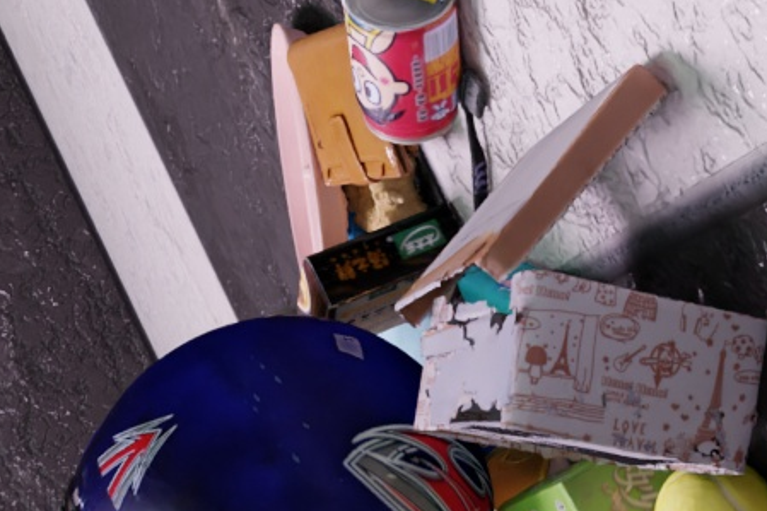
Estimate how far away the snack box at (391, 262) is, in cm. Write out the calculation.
Edge pixels: (303, 279), (460, 221)
Actual size ≈ 11.7 cm
Apparent size = √((460 − 303)² + (279 − 221)²) = 167 px
Focal length ≈ 1570 px
Depth = focal length × actual size ÷ apparent size = 1570 × 11.7 ÷ 167 = 110.0 cm
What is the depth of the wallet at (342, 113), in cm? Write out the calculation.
Edge pixels: (318, 31), (370, 182)
Actual size ≈ 10.8 cm
Apparent size = √((370 − 318)² + (182 − 31)²) = 160 px
Depth = focal length × actual size ÷ apparent size = 1570 × 10.8 ÷ 160 = 106.0 cm
